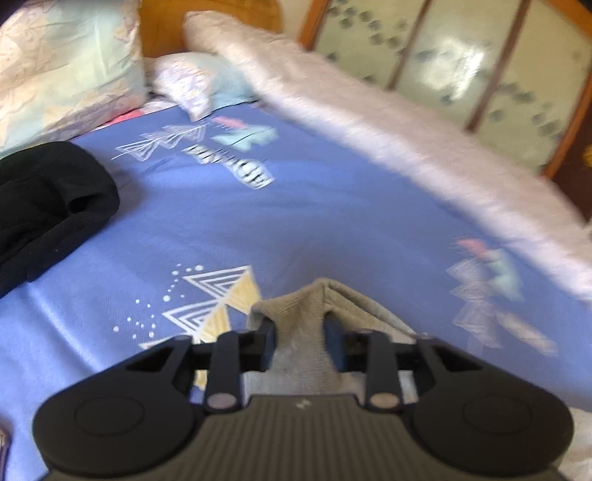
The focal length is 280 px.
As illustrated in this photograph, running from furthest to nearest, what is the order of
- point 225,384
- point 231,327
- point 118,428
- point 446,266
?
point 446,266, point 231,327, point 225,384, point 118,428

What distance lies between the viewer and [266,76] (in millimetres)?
623

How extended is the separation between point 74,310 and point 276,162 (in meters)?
0.374

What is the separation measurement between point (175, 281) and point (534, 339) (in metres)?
0.540

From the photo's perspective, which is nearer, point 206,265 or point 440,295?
point 206,265

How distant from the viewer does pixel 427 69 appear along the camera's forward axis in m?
1.372

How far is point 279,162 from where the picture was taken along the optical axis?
1.481 ft

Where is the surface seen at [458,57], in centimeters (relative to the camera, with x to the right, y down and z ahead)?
(99.9, -128.6, 122.5)

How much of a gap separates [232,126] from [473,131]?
1.711 metres

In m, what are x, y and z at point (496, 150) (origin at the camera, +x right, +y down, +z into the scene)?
(1.327, -0.728, 1.462)

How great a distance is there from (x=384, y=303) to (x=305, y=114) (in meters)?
0.507

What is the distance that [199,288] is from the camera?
24.0cm

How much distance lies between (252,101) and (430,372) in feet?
2.538

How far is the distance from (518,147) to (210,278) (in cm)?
206.7

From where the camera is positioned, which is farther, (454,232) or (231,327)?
(454,232)

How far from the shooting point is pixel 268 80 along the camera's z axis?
2.041ft

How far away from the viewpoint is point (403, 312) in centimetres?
29.7

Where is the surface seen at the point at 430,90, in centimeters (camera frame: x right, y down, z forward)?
(84.1, -109.7, 145.3)

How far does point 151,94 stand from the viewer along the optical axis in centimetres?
53.6

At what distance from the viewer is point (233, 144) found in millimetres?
454

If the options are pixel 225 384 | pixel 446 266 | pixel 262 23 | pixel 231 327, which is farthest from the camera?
pixel 262 23

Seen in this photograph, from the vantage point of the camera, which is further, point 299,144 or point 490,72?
point 490,72

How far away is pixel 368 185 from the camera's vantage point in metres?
0.493
